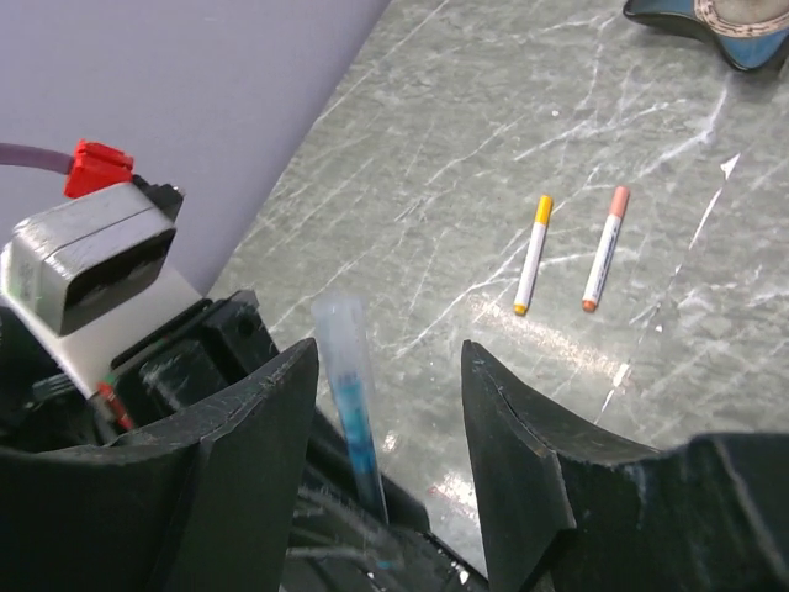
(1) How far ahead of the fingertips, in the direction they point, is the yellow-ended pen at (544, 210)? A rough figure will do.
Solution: 11 inches.
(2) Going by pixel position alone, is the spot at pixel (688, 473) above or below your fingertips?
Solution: Below.
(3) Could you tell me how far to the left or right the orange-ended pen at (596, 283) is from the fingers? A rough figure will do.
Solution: 7 inches to the right.
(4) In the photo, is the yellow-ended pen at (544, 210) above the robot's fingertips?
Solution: Yes.
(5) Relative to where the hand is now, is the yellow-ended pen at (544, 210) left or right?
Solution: Right.
